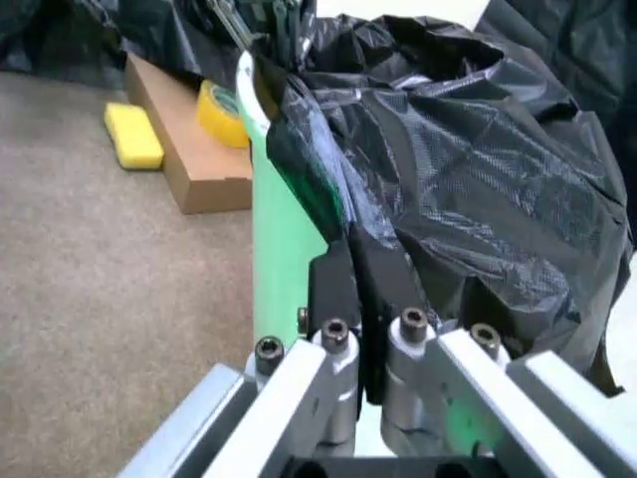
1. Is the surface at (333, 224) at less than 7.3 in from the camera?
yes
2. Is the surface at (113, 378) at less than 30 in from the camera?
yes
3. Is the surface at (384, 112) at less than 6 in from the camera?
no
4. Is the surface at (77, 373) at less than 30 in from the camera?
yes
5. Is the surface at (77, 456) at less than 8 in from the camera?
no
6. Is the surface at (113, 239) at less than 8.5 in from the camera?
no
